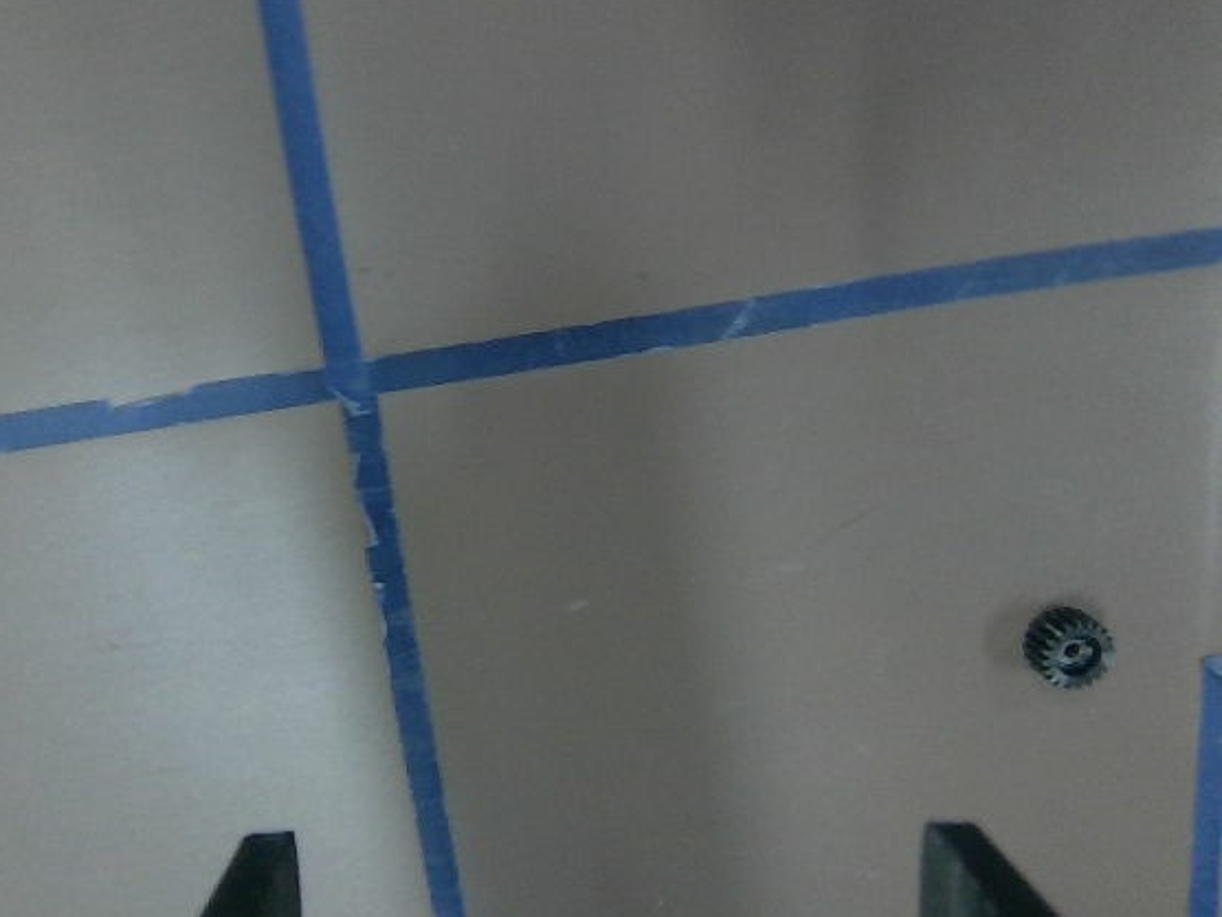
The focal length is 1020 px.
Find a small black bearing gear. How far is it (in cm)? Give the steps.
Location: (1069, 645)
Edge pixels: (1037, 615), (1097, 676)
Size in pixels = sqrt((1097 - 1037)^2 + (676 - 615)^2) = 86 px
Real size: about 2.6 cm
Depth = focal length * real size / size in pixels = 1020 * 2.6 / 86 = 30.8 cm
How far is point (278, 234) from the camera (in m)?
0.26
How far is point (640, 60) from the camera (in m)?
0.25
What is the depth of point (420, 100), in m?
0.25
